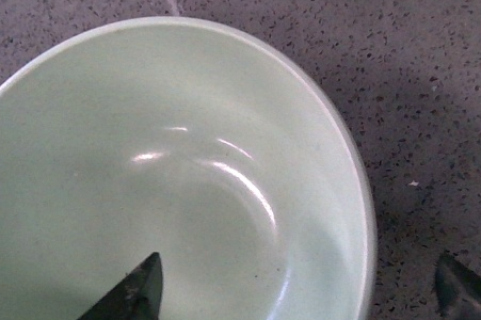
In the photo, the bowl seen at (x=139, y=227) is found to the left of the gripper.
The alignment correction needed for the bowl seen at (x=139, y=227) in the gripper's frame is 57 mm left and 40 mm down.
